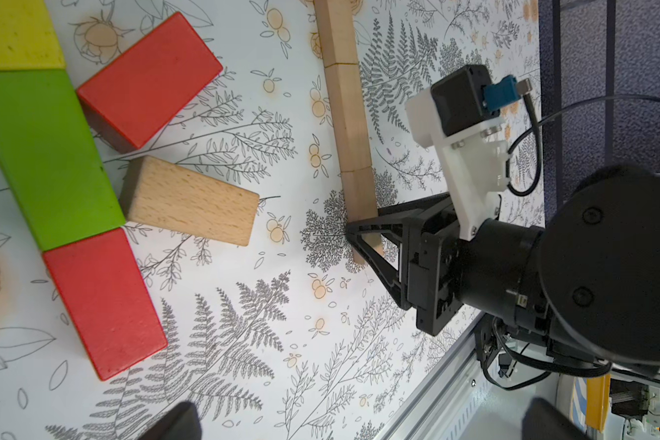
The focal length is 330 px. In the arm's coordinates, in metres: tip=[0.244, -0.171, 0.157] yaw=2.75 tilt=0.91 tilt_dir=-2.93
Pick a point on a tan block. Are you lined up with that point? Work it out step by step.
Tan block: pixel (171, 198)
Where the gripper would land if lowered straight down: (180, 320)
Offset right in the picture ≈ -0.014 m
Offset up in the picture ≈ 0.063 m
Picture right, in the arm's axes = (cos(yaw), sin(yaw)) = (cos(2.75), sin(2.75)) = (-0.924, 0.382)
Picture up, in the arm's axes = (-sin(yaw), cos(yaw)) = (-0.382, -0.924)
Move = offset right · picture right + offset up · picture up = -0.014 · (-0.924, 0.382) + 0.063 · (-0.382, -0.924) = (-0.011, -0.064) m
Goal = tip + move = (0.244, -0.171) + (-0.011, -0.064) = (0.233, -0.235) m
Length of the move = √((-0.011)² + (-0.064)²) = 0.065 m
Lined up (within 0.02 m)? 0.065 ≥ 0.02, so no
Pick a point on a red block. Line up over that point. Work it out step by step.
Red block: pixel (132, 98)
Where the gripper would land if lowered straight down: (180, 320)
Offset right in the picture ≈ -0.031 m
Offset up in the picture ≈ 0.103 m
Picture right, in the arm's axes = (cos(yaw), sin(yaw)) = (cos(2.75), sin(2.75)) = (-0.924, 0.382)
Picture up, in the arm's axes = (-sin(yaw), cos(yaw)) = (-0.382, -0.924)
Move = offset right · picture right + offset up · picture up = -0.031 · (-0.924, 0.382) + 0.103 · (-0.382, -0.924) = (-0.011, -0.107) m
Goal = tip + move = (0.244, -0.171) + (-0.011, -0.107) = (0.233, -0.278) m
Length of the move = √((-0.011)² + (-0.107)²) = 0.108 m
Lined up before the move (within 0.02 m)? 0.108 ≥ 0.02, so no
